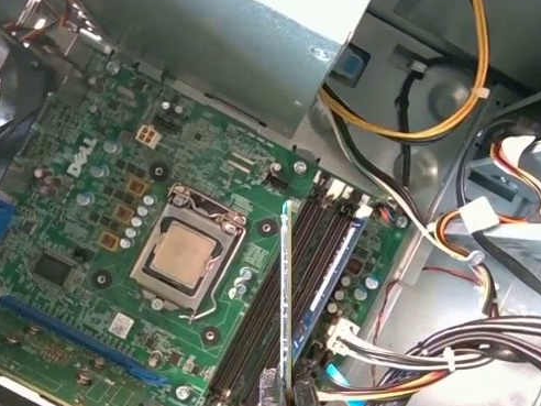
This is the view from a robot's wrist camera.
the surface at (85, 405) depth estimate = 19.5 cm
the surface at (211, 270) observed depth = 26.5 cm
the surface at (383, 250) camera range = 27.7 cm
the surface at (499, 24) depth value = 24.0 cm
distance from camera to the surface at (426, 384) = 21.9 cm
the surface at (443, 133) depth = 23.3 cm
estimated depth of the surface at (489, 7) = 23.0 cm
